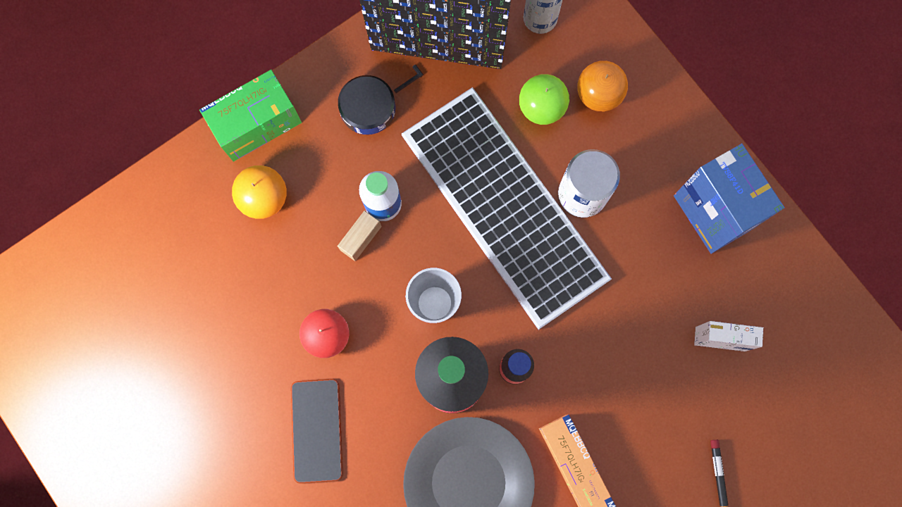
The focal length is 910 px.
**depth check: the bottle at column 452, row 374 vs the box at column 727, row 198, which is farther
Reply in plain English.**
I'd go with the box.

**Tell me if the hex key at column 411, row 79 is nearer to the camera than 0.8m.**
no

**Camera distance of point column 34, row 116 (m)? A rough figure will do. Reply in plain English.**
Looks like 2.3m.

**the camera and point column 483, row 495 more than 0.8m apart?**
yes

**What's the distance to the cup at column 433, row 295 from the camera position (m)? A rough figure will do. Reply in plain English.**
1.3m from the camera.

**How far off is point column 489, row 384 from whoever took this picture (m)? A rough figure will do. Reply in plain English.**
That's 1.3m.

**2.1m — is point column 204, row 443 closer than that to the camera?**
yes

